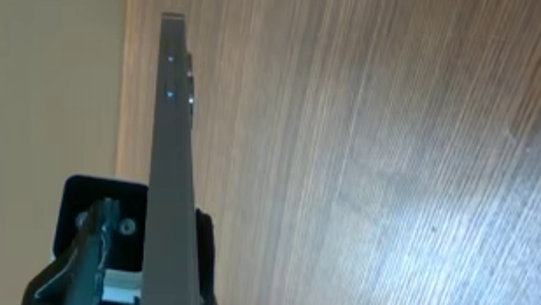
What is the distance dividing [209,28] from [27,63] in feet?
0.590

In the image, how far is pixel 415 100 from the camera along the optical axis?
401 mm

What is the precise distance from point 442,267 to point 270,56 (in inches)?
7.94

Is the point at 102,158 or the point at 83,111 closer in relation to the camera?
the point at 83,111

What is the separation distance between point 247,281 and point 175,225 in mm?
490

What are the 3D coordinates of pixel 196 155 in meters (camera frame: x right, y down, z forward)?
(-0.075, 0.003, 0.568)

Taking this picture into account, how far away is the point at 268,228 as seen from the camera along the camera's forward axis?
530 millimetres

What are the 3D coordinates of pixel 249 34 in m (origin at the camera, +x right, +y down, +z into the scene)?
(-0.019, -0.099, 0.478)

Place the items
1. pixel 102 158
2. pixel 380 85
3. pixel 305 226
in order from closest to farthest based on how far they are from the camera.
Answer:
pixel 380 85 → pixel 305 226 → pixel 102 158

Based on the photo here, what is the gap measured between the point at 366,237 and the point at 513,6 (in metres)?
0.198

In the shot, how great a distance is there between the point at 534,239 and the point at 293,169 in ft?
0.600

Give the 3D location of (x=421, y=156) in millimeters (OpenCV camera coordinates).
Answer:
(100, 2, 411)

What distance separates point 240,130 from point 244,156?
0.081 ft

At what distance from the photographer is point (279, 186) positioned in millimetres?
507

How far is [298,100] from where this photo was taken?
1.527 ft

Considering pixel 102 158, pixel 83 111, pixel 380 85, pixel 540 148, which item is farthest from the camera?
pixel 102 158

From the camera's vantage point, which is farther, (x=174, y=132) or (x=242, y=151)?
(x=242, y=151)

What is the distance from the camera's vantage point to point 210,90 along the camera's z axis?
52.8 centimetres

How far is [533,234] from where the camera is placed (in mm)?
377

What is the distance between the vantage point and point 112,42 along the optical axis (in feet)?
1.915

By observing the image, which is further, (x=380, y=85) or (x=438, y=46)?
(x=380, y=85)

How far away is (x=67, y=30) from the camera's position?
1.745ft

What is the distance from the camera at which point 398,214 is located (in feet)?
1.430
